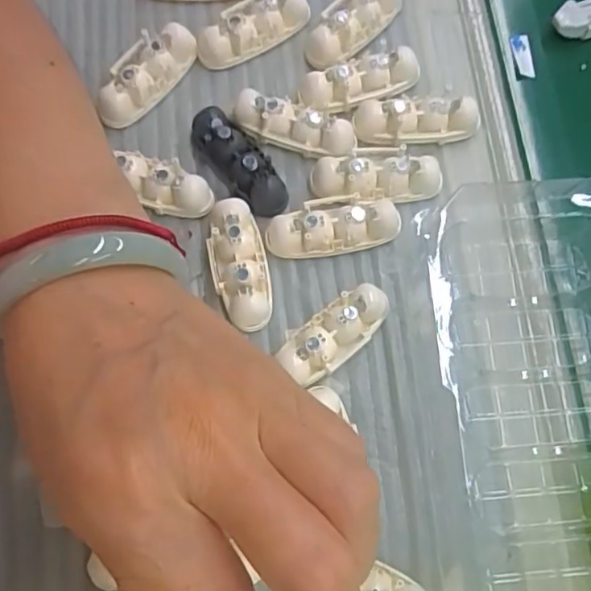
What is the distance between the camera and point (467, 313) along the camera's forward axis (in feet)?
0.834

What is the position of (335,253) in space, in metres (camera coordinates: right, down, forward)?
(0.020, -0.019, 0.295)

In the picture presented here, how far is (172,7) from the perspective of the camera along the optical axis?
348mm

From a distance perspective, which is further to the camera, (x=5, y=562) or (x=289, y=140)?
(x=289, y=140)

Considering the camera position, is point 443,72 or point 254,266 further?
point 443,72

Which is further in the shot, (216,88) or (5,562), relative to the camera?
(216,88)

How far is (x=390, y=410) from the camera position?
10.84 inches

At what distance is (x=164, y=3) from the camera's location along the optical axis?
0.348 m

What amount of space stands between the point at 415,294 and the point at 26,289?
0.571ft

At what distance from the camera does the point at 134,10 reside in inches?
13.83

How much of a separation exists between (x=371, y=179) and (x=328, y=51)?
7.9cm

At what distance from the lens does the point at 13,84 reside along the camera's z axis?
0.720 ft

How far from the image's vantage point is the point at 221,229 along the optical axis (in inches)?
11.21

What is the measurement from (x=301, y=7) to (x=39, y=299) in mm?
236

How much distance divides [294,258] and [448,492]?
129 millimetres

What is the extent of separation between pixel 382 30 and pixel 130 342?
0.833 ft

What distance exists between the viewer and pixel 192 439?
5.41 inches

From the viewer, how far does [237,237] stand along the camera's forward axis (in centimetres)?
28.3

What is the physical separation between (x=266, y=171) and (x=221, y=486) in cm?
19.3

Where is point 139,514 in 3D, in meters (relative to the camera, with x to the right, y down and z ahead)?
(-0.034, 0.049, 0.132)

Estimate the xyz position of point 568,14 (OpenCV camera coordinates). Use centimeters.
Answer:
(14.9, -15.1, 34.3)
